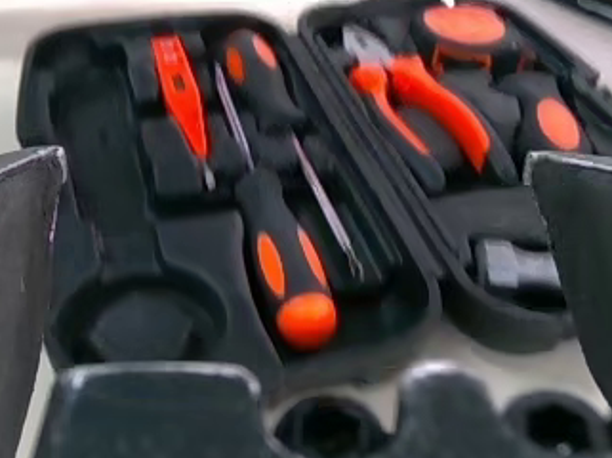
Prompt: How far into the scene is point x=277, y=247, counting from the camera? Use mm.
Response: 289 millimeters

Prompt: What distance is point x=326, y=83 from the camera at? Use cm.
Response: 37.9 centimeters

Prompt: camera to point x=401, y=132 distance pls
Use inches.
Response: 13.7 inches

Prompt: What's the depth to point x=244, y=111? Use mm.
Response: 366 millimeters

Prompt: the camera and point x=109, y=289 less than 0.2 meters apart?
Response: no

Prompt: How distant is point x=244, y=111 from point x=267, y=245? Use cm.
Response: 10.0 centimeters

